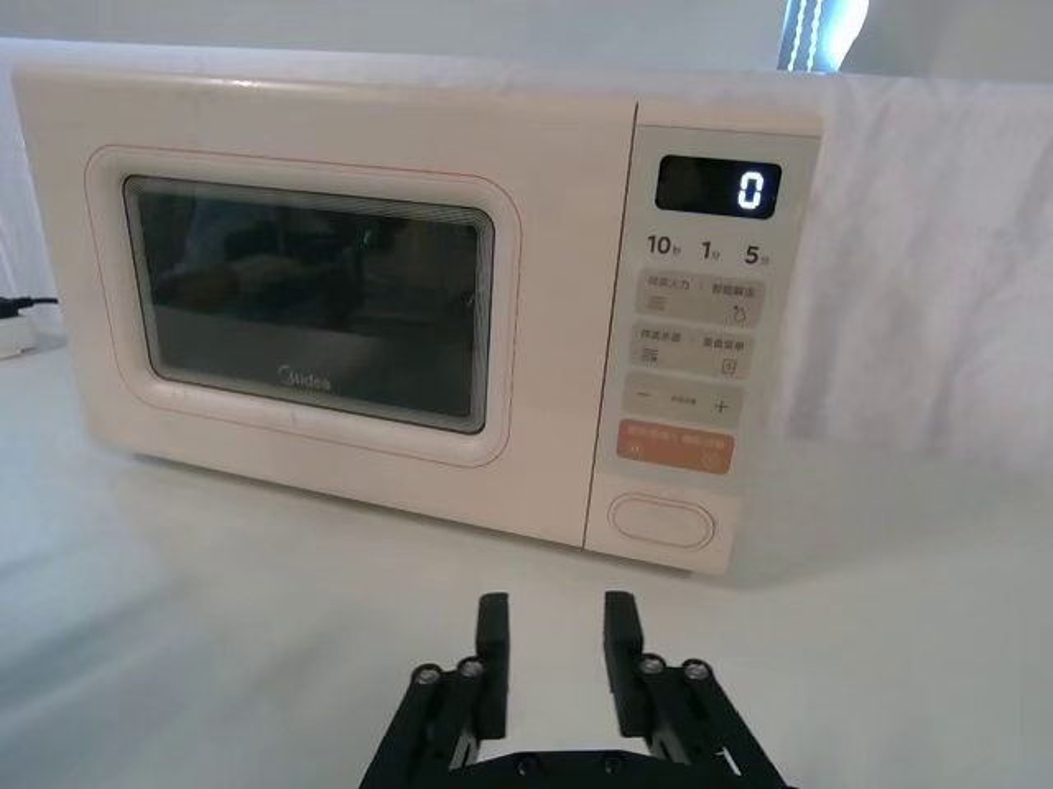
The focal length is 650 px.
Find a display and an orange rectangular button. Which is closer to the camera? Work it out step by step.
Display: pixel (726, 188), depth ≈ 28.9 cm
Orange rectangular button: pixel (649, 442), depth ≈ 34.2 cm
Compare the depths: 28.9 < 34.2
Closer: display
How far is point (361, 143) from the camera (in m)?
0.32
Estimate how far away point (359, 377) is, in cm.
38.2
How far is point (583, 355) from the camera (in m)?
0.34
